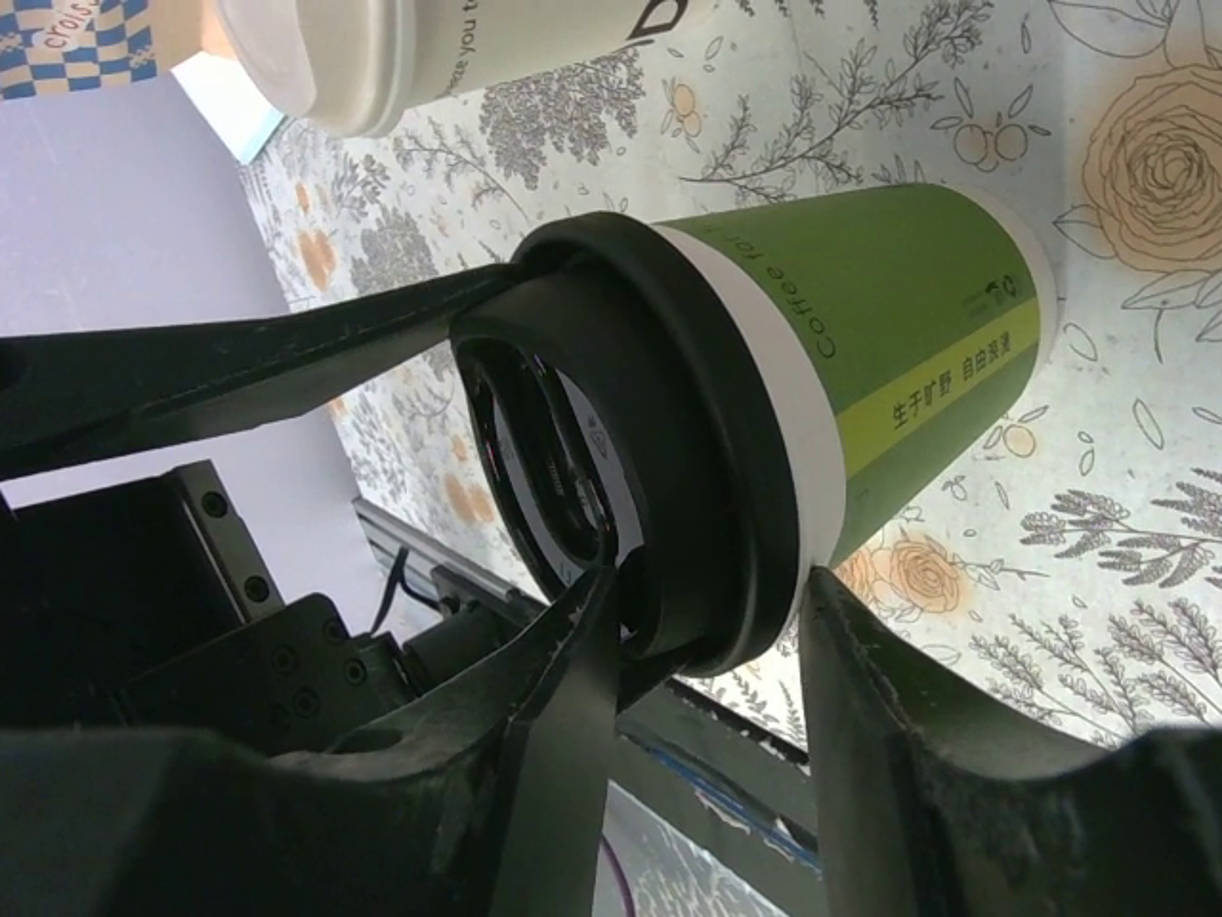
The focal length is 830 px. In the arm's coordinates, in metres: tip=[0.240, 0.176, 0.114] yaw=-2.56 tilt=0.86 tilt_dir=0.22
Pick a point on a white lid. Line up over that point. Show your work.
White lid: at (323, 48)
Where the gripper would land: (1012, 383)
Error right in the image ≈ -0.104 m
Error up in the image ≈ 0.077 m
Image right, in the arm's axes = (cos(yaw), sin(yaw)) = (cos(-2.56), sin(-2.56)) = (-0.836, -0.549)
Image up, in the arm's axes = (-sin(yaw), cos(yaw)) = (0.549, -0.836)
Move = error right * image right + error up * image up = -0.104 * (-0.836, -0.549) + 0.077 * (0.549, -0.836) = (0.129, -0.007) m
New position = tip + move = (0.240, 0.176) + (0.129, -0.007) = (0.369, 0.169) m
Length of the move = sqrt(0.129^2 + (-0.007)^2) = 0.129 m
Already lined up (within 0.02 m)? 0.129 >= 0.02, so no
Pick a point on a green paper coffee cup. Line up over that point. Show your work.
Green paper coffee cup: at (884, 291)
Where the gripper would land: (1012, 383)
Error right in the image ≈ -0.002 m
Error up in the image ≈ 0.039 m
Image right, in the arm's axes = (cos(yaw), sin(yaw)) = (cos(-2.56), sin(-2.56)) = (-0.836, -0.549)
Image up, in the arm's axes = (-sin(yaw), cos(yaw)) = (0.549, -0.836)
Move = error right * image right + error up * image up = -0.002 * (-0.836, -0.549) + 0.039 * (0.549, -0.836) = (0.023, -0.032) m
New position = tip + move = (0.240, 0.176) + (0.023, -0.032) = (0.263, 0.144) m
Length of the move = sqrt(0.023^2 + (-0.032)^2) = 0.039 m
Already lined up (within 0.02 m)? 0.039 >= 0.02, so no
